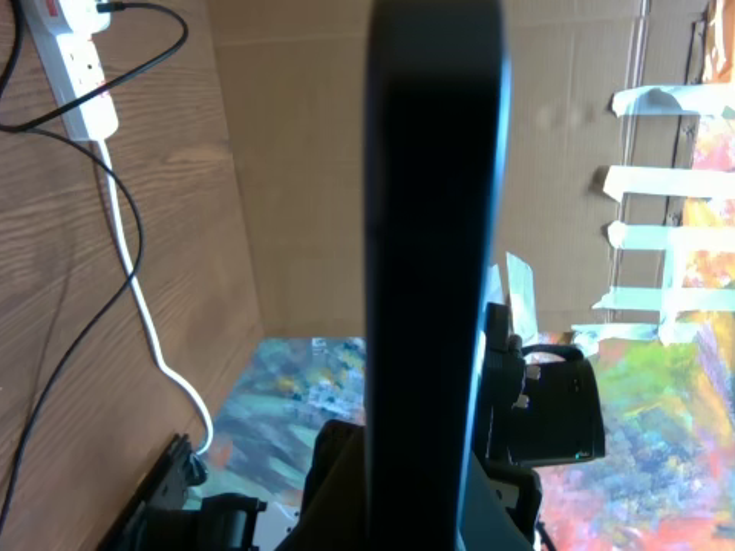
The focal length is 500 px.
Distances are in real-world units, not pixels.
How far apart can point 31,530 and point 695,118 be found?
1.12 meters

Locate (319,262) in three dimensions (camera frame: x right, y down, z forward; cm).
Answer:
(-9.8, -2.7, 103.5)

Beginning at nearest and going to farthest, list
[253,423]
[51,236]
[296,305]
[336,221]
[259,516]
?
[51,236] → [259,516] → [336,221] → [296,305] → [253,423]

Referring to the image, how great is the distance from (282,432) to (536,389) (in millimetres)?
1050

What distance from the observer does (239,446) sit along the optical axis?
125.0 cm

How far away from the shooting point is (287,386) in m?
1.17

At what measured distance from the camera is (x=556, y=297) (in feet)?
3.35

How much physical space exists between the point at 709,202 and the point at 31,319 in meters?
1.08

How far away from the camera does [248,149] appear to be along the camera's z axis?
37.80 inches

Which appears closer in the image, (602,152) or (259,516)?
(259,516)

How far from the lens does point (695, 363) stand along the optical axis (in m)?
1.05

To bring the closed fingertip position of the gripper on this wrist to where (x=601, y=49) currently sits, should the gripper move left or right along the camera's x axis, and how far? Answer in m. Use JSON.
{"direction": "right", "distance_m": 0.405}

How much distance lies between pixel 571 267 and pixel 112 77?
0.85 metres

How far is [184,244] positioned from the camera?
767 mm

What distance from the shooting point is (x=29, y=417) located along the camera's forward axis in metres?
0.47

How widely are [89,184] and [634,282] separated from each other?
38.00 inches

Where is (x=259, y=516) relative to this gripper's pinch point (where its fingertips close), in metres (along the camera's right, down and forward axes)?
(-0.121, 0.228, 0.449)

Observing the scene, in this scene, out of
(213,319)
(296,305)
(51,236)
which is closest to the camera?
(51,236)

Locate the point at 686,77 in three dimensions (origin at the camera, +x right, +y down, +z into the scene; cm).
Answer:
(56.5, -35.1, 84.6)

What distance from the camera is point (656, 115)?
0.87 metres

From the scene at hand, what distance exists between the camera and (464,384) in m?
0.05

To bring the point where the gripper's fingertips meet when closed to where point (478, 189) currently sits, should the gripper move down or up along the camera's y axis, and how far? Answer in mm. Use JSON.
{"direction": "up", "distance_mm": 41}

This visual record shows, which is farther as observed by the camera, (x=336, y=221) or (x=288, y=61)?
(x=336, y=221)

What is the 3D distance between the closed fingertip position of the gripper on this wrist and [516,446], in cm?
19.8

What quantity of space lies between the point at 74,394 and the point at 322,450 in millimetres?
421

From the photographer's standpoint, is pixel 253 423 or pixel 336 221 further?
pixel 253 423

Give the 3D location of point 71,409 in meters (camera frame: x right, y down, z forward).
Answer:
(-0.301, 0.137, 0.519)
